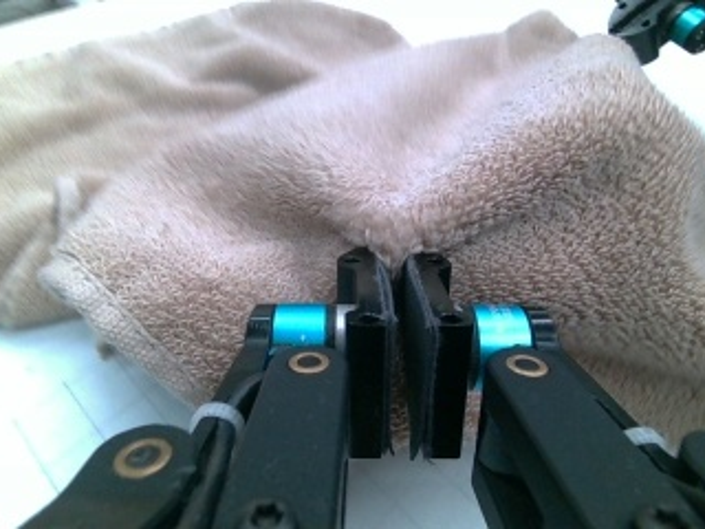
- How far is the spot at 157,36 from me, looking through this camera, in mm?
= 347
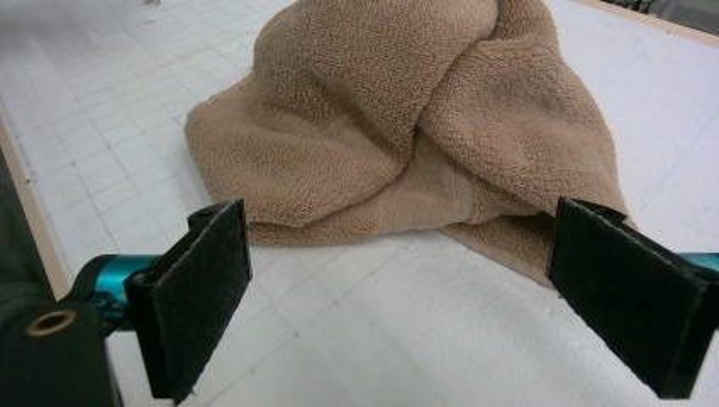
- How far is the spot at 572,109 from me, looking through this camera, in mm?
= 180
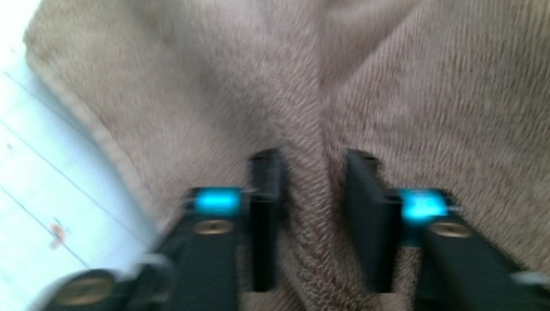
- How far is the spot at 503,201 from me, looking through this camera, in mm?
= 115
